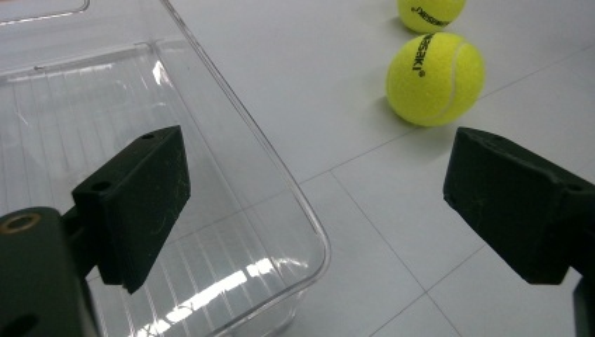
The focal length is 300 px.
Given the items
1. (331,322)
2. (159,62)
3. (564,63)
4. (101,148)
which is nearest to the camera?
(331,322)

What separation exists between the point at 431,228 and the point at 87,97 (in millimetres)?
253

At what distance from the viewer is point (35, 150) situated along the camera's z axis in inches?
7.31

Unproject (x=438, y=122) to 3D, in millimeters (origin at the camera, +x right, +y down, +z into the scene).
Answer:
(102, -32, 216)

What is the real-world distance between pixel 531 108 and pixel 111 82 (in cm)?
35.4

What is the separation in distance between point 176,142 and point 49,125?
170 millimetres

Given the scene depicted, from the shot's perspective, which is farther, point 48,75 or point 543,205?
point 48,75

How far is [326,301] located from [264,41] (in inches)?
9.03

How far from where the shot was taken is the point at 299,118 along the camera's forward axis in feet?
0.734

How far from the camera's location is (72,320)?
0.136 ft

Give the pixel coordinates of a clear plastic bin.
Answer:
(211, 90)

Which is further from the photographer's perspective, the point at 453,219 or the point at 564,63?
the point at 564,63

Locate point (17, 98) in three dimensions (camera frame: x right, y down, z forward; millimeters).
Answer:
(-193, -48, 209)

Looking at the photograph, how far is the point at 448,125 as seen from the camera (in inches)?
9.48

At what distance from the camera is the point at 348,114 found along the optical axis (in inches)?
9.19

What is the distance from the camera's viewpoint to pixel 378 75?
0.269 m

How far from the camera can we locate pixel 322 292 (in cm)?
15.4

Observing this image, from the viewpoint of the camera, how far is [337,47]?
0.289m
